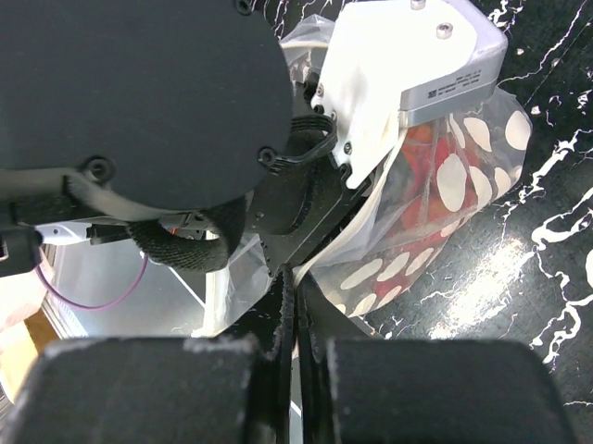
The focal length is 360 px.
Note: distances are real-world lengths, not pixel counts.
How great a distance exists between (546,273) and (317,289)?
0.271 metres

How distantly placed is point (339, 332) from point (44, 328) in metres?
1.112

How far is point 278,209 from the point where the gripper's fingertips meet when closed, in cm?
3.4

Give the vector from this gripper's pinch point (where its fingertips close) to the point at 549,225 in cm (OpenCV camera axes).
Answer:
(20.5, -2.0, 14.2)

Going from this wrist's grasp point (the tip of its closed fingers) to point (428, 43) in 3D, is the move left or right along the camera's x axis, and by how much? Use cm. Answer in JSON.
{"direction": "right", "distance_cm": 4.6}

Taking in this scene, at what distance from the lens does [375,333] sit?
0.394 m

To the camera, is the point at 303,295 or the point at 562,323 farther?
the point at 562,323

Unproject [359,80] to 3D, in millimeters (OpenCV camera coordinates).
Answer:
(23, -56, 139)

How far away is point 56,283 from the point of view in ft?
2.736

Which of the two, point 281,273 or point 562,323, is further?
point 562,323

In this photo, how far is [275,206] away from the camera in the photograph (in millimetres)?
166

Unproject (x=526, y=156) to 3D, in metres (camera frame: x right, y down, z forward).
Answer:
(0.185, -0.057, 0.294)

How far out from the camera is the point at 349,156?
15.3cm

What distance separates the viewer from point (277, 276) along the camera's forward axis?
0.130m

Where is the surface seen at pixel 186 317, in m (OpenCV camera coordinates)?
(-0.180, 0.146, 0.574)

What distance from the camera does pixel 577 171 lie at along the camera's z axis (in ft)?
0.907

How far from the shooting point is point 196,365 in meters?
0.033

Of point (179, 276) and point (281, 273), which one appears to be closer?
point (281, 273)

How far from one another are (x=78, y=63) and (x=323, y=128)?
105 millimetres

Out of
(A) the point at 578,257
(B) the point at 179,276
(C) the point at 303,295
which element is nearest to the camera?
(C) the point at 303,295

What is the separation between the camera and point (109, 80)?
0.071 meters

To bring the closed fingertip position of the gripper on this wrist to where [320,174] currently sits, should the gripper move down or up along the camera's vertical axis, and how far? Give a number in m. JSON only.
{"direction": "up", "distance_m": 0.043}

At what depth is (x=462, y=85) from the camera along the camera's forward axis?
0.131 metres

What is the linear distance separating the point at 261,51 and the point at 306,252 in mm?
112

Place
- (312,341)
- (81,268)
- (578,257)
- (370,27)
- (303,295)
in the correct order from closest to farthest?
(312,341) < (303,295) < (370,27) < (578,257) < (81,268)

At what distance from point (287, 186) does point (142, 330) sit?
59.9 cm

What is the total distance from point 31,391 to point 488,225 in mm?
343
